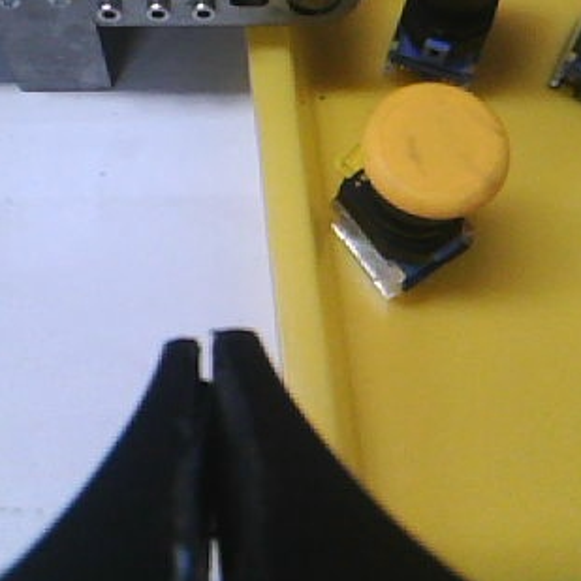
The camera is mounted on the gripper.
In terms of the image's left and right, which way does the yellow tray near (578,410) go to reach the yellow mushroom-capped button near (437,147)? left
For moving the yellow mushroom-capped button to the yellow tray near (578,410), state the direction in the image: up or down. down
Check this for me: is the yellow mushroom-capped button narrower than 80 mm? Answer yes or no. yes
